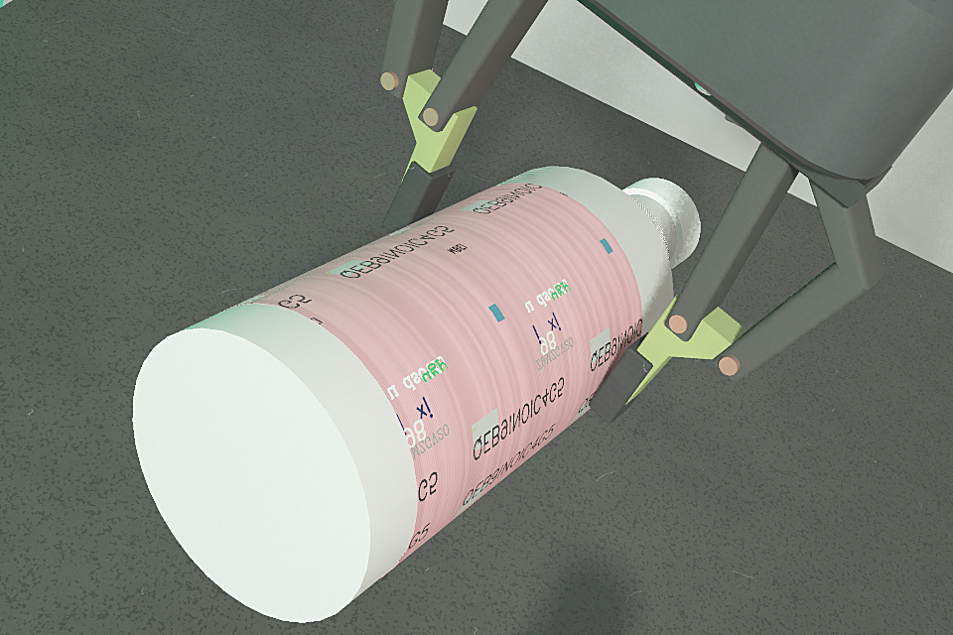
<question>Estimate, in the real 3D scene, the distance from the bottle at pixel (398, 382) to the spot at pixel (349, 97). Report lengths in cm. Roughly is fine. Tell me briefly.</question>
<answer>I'd say 39 cm.</answer>
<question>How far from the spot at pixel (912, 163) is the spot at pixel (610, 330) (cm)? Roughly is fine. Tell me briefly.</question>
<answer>Somewhere around 212 cm.</answer>
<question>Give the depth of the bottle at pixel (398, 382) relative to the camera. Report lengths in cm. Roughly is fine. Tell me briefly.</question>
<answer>Close to 24 cm.</answer>
